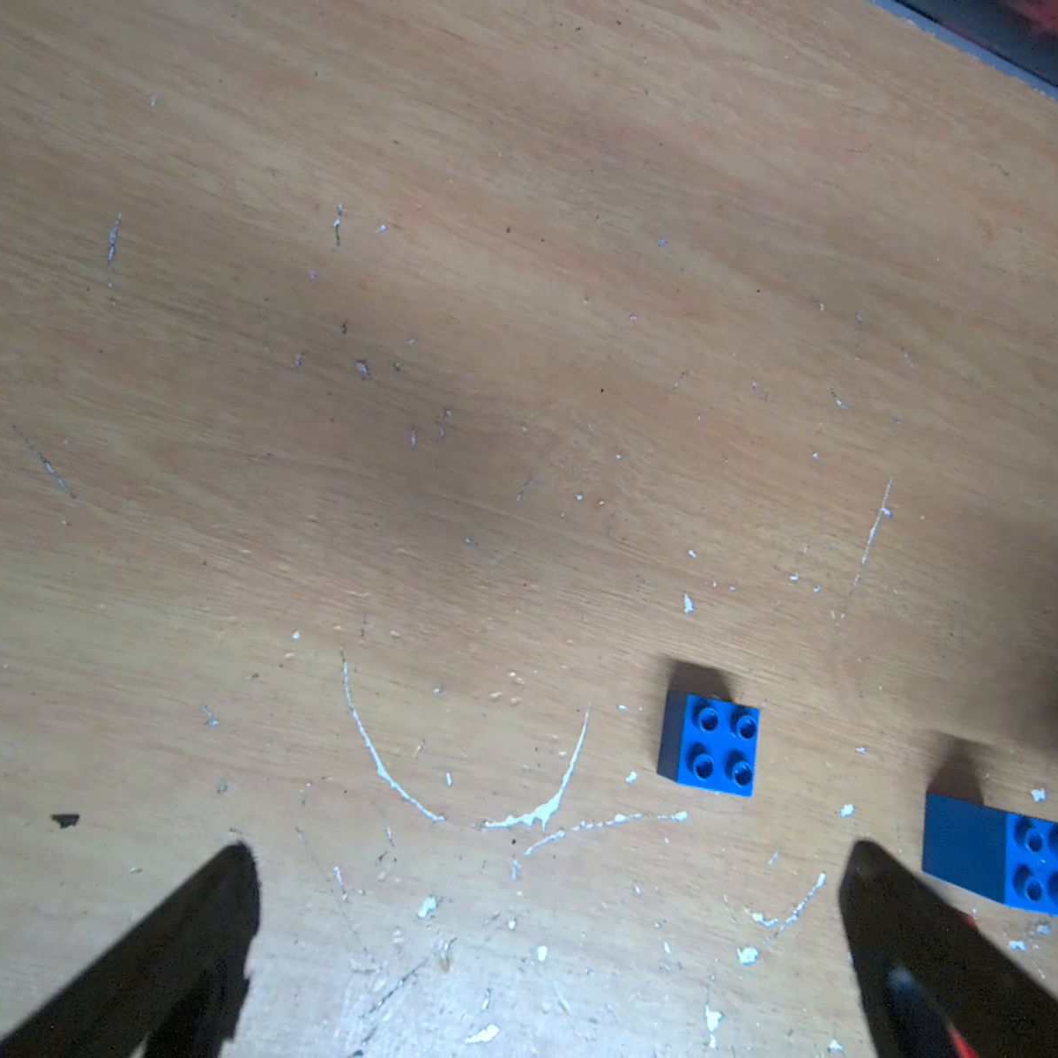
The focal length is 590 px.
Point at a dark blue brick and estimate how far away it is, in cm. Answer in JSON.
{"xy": [707, 751], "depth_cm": 23.3}
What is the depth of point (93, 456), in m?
0.221
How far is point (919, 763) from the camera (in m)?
0.273
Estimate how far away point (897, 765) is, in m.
0.270
